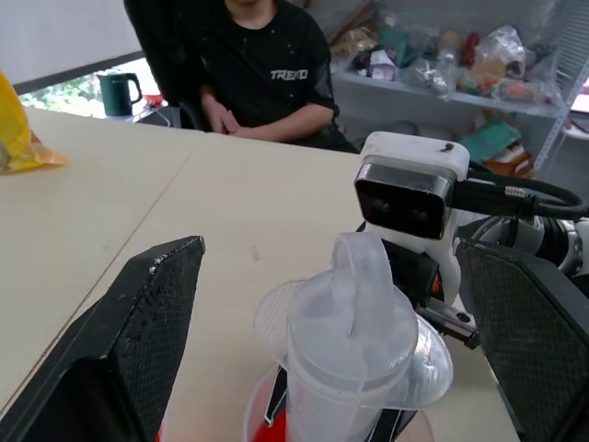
Prompt: Which one's further back, pixel (552, 366) or the person at (268, 74)?
(A) the person at (268, 74)
(B) pixel (552, 366)
Response: (A) the person at (268, 74)

Prompt: For this image, determine the depth of the white plunger at (354, 331).
(A) 106 mm
(B) 38 mm
(C) 178 mm
(D) 63 mm
Response: (A) 106 mm

Prompt: Do you think pixel (320, 53) or pixel (373, 156) is closer to the camera?
(A) pixel (373, 156)
(B) pixel (320, 53)
Response: (A) pixel (373, 156)

Prompt: What's the spatial distance between the person at (268, 74) and pixel (440, 348)?
(A) 513 mm
(B) 967 mm
Response: (B) 967 mm

Prompt: Is pixel (352, 389) at less than 160 mm from the camera?
(A) Yes
(B) No
Response: (A) Yes

Prompt: So which is further, pixel (14, 106) or pixel (440, 348)?
(A) pixel (14, 106)
(B) pixel (440, 348)
Response: (A) pixel (14, 106)

Prompt: What depth does the camera see pixel (497, 376) at?
(A) 118 mm
(B) 252 mm
(C) 81 mm
(D) 173 mm
Response: (C) 81 mm

